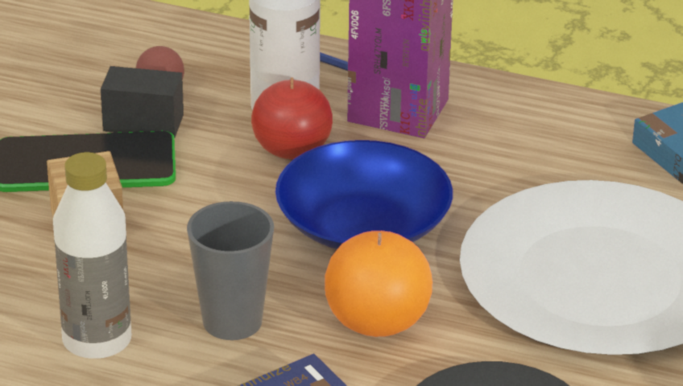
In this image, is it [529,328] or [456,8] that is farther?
[456,8]

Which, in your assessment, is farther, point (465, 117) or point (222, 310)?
point (465, 117)

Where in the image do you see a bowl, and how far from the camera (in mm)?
[363, 191], 1939 mm

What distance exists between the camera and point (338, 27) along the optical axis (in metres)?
3.415

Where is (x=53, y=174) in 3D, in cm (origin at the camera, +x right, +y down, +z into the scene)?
(-23.0, -1.4, 187.3)

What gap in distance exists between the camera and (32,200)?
1.931m

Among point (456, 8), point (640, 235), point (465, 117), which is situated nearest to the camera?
point (640, 235)

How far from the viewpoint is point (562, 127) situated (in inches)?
79.73

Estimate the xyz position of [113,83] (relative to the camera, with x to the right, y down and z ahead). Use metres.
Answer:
(-0.194, -0.094, 1.994)

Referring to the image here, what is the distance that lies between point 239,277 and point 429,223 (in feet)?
0.677

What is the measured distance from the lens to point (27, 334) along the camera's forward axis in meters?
1.792

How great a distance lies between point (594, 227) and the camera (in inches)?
74.93

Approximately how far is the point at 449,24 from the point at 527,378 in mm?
393

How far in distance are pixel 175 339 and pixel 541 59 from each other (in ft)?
5.396

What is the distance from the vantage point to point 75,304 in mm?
1742

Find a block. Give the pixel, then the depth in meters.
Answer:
(142, 100), 1.987 meters

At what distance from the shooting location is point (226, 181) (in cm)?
195.6

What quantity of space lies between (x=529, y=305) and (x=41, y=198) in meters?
0.419

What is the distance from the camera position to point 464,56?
3.356 m
